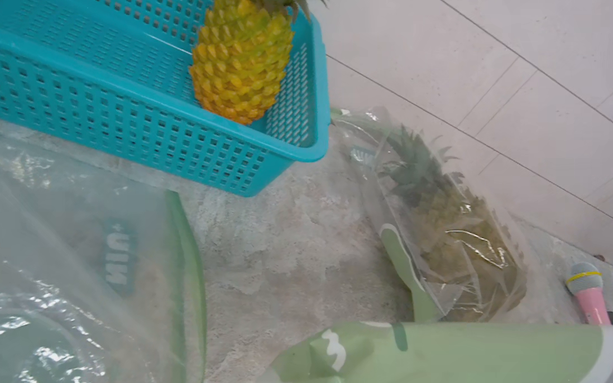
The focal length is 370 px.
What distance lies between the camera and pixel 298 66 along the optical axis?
0.454 m

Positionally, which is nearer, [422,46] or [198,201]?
[198,201]

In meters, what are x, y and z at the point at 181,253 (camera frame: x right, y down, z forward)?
(-0.107, 0.052, 0.324)

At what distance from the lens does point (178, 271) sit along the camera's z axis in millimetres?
315

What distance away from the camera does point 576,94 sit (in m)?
0.536

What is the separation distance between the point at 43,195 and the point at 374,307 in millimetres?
307

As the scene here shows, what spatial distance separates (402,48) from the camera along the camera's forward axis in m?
0.521

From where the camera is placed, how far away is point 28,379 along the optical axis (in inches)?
9.09

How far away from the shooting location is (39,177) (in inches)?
12.06

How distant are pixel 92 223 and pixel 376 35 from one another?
1.304 feet

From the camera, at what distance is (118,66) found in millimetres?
434

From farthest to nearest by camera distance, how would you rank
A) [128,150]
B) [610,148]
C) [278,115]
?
[610,148], [278,115], [128,150]

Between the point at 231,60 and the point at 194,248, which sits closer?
the point at 194,248

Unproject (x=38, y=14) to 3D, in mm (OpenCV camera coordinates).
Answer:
(-276, -167, 427)

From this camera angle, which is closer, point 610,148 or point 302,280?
point 302,280

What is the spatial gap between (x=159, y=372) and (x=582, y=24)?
1.943ft

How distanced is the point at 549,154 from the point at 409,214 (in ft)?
1.150

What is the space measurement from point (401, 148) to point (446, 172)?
0.227ft

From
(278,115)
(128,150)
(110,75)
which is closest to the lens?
(110,75)

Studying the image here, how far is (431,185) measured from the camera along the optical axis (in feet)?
1.430

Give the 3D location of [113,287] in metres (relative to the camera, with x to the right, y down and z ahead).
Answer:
(-0.146, 0.070, 0.285)

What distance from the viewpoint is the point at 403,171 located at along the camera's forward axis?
0.475m

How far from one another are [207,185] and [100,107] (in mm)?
111
